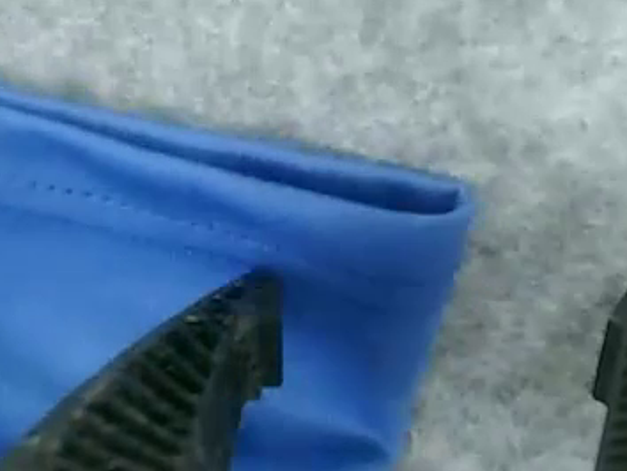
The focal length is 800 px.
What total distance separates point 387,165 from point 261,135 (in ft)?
0.062

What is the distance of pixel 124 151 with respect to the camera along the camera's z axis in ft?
0.367

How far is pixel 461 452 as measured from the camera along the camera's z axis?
14.6 centimetres

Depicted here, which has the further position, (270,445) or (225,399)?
(270,445)

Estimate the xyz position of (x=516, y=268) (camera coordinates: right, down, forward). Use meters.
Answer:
(0.032, 0.005, 0.126)

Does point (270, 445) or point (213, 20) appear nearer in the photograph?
point (213, 20)

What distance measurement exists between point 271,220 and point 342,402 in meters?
0.034

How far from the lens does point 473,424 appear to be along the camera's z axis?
0.467 ft

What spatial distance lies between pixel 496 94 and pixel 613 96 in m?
0.016

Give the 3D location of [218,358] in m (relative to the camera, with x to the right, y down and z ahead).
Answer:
(-0.013, 0.016, 0.109)

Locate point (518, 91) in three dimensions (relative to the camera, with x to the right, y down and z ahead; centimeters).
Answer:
(2.9, -2.0, 11.1)

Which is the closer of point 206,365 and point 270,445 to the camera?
point 206,365

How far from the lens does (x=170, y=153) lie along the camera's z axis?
11.4cm

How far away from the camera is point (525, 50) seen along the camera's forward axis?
10.8cm

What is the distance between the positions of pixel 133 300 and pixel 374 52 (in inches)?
2.04

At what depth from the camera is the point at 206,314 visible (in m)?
0.114

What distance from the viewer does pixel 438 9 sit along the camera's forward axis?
10.6 centimetres

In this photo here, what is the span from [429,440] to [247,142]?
6.6 centimetres

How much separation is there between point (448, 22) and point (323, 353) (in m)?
0.054

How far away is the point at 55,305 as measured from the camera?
12.4 cm

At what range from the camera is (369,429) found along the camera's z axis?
0.430 feet
